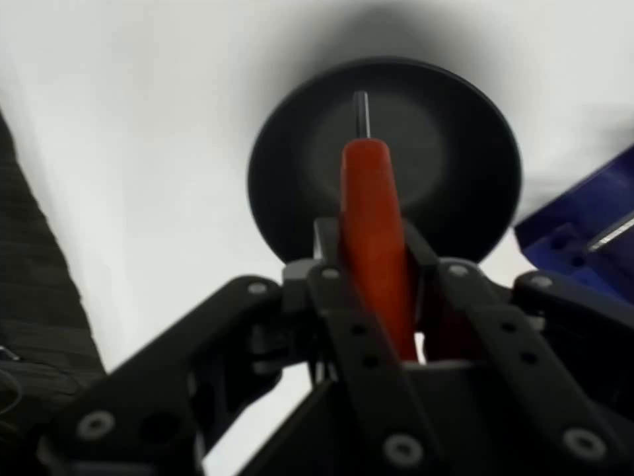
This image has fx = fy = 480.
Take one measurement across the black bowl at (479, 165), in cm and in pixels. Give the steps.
Actual size ≈ 16.2 cm
Edges: (249, 159), (520, 159)
Size in the image = 520 - 249 = 271 px
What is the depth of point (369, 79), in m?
0.324
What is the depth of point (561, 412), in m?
0.076
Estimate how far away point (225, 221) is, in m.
0.427
